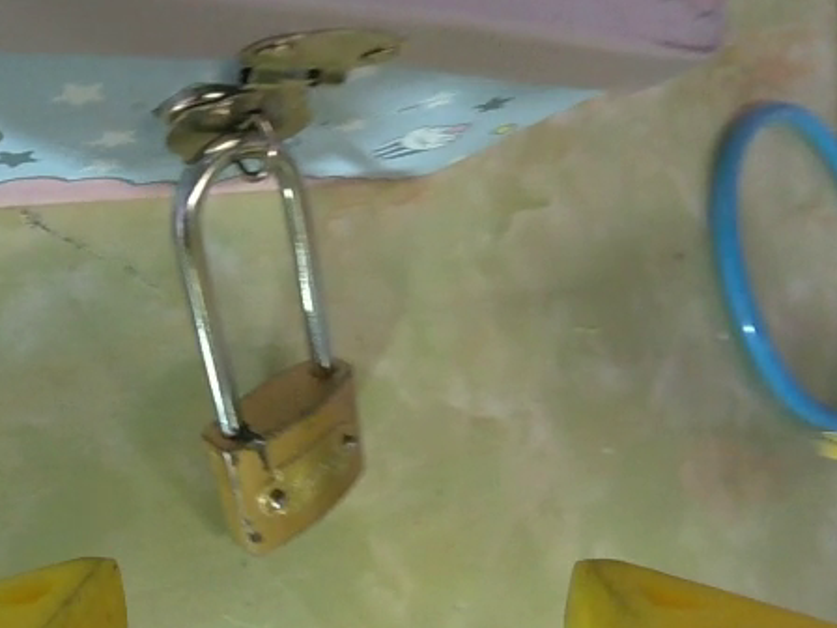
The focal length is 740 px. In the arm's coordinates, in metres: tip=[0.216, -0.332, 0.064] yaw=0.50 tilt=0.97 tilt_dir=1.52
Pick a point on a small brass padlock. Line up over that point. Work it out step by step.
Small brass padlock: pixel (284, 447)
Going straight down, the gripper lands at: (183, 539)
Gap right in the image ≈ 0.008 m
Gap up in the image ≈ 0.016 m
Image right, in the arm's axes = (cos(yaw), sin(yaw)) = (cos(0.50), sin(0.50)) = (0.878, 0.479)
Image up, in the arm's axes = (-sin(yaw), cos(yaw)) = (-0.479, 0.878)
Move = gap right × image right + gap up × image up = 0.008 × (0.878, 0.479) + 0.016 × (-0.479, 0.878) = (-0.001, 0.018) m
Target = tip + move = (0.216, -0.332) + (-0.001, 0.018) = (0.215, -0.314) m
Length of the move = √((-0.001)² + 0.018²) = 0.018 m
Lined up before moving (within 0.02 m)? 0.018 < 0.02, so yes
